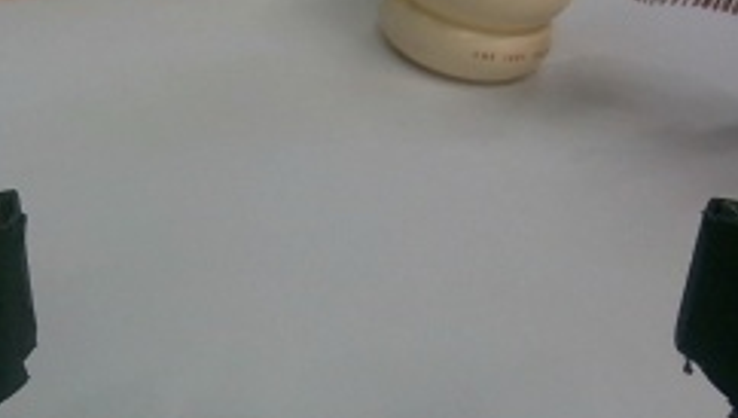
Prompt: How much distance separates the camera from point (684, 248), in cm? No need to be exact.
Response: 31

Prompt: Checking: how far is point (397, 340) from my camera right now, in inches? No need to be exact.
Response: 9

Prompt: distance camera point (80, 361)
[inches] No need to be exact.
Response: 8

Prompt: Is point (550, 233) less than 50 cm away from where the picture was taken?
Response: yes

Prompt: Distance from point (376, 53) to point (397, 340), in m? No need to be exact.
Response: 0.21

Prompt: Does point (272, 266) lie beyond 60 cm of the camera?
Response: no

